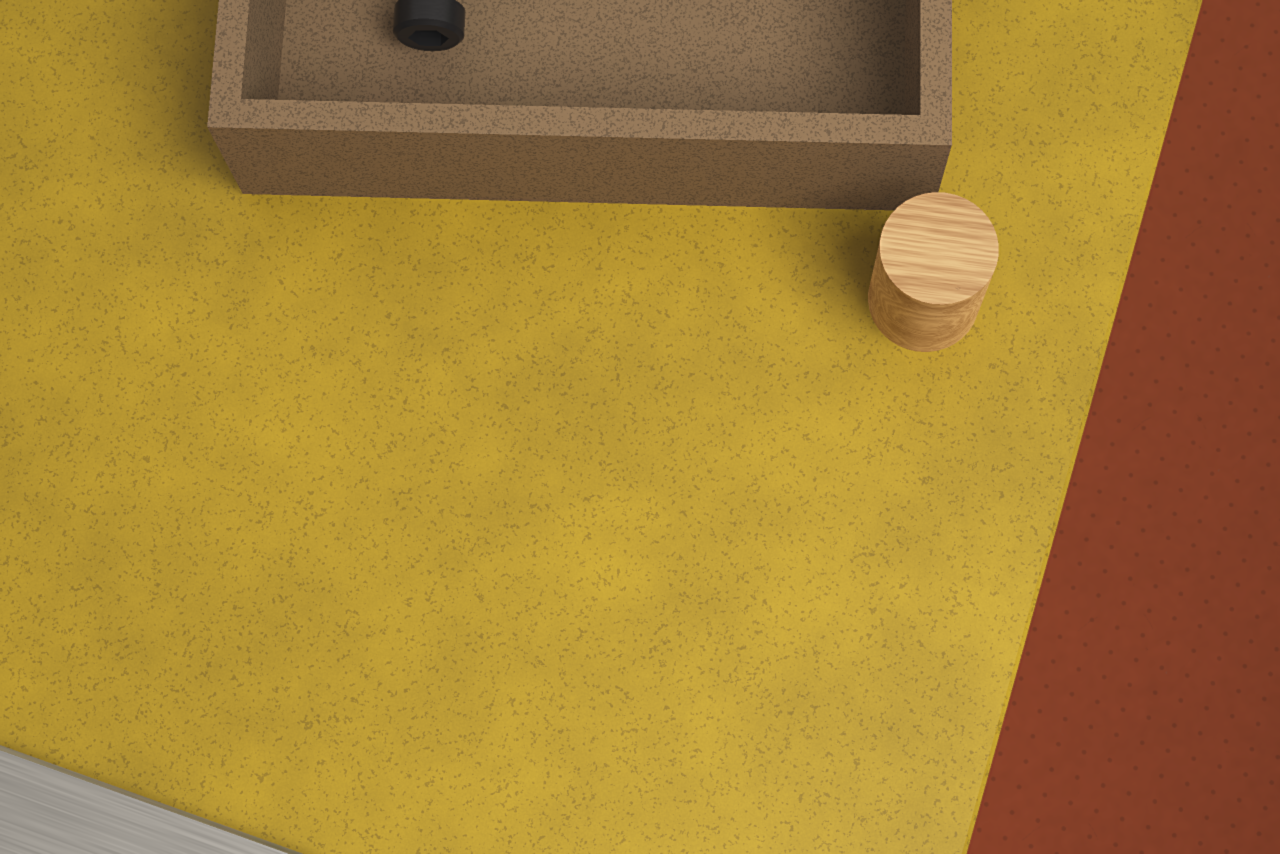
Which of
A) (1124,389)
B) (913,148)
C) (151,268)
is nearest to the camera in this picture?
(913,148)

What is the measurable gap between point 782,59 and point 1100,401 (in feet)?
3.263

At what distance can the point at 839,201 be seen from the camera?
97.6cm

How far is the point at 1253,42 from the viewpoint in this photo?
201.2cm

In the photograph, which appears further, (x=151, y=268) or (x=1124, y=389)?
(x=1124, y=389)

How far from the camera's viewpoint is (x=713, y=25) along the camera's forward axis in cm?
100.5

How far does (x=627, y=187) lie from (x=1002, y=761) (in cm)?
100.5

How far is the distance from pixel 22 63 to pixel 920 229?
408 millimetres

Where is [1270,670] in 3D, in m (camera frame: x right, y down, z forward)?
(0.517, 0.200, 1.866)

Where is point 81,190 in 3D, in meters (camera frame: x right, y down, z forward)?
(-0.244, -0.103, 0.995)

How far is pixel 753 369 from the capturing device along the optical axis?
0.967 metres

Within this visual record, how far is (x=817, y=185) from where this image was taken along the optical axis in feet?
3.145

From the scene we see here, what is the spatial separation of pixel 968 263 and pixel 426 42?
26.3 centimetres

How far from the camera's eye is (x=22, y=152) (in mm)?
1000

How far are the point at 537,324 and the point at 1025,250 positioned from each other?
0.695 feet

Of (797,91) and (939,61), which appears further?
(797,91)

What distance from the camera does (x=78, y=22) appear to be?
101.6cm

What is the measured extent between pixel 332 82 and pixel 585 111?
14.3 centimetres

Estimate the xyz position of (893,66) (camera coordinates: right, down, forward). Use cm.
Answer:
(11.1, -15.8, 99.8)

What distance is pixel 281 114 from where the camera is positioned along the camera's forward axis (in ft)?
3.022

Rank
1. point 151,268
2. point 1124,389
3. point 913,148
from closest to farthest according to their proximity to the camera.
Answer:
point 913,148 < point 151,268 < point 1124,389

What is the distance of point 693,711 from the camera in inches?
36.58

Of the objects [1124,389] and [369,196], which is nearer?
[369,196]
